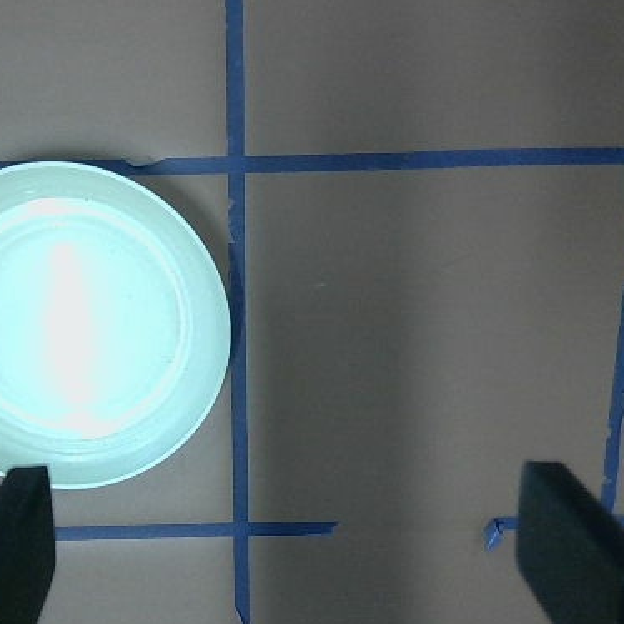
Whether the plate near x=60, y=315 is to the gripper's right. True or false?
false

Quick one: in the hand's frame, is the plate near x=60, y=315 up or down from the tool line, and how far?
For the arm to point straight at the plate near x=60, y=315, its up/down shift in the gripper's frame is 3.6 cm down.

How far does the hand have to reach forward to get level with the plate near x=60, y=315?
The remaining forward travel before the fingers are even with the plate near x=60, y=315 is 30.5 cm.

